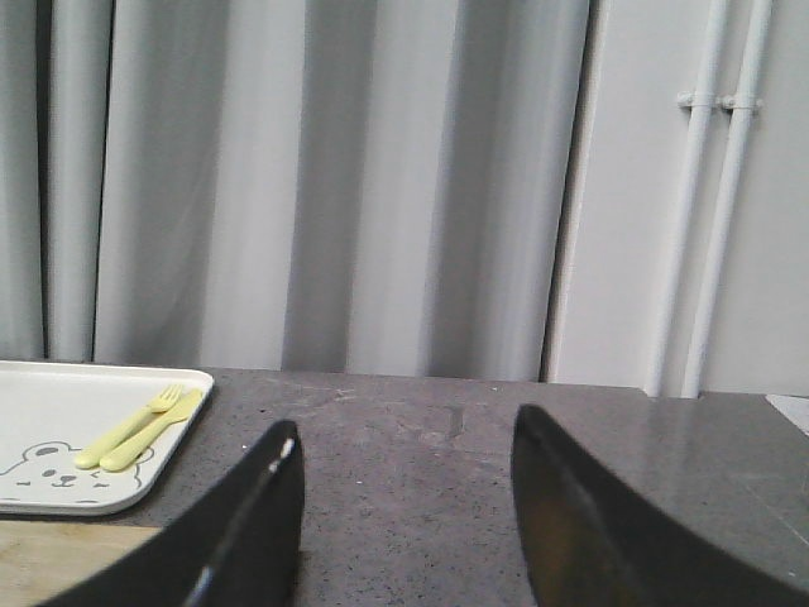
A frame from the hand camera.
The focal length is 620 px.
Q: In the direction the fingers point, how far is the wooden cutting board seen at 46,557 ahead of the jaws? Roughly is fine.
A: Around 20 cm forward.
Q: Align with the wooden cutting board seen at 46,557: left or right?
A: The wooden cutting board seen at 46,557? left.
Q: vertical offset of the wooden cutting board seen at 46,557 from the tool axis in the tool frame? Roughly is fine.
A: You'd move 22 cm down.
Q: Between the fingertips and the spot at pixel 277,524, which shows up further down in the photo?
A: In the photo, the spot at pixel 277,524 appears further down.
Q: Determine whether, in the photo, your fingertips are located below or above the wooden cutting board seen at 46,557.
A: In the photo, the fingertips are above the wooden cutting board seen at 46,557.
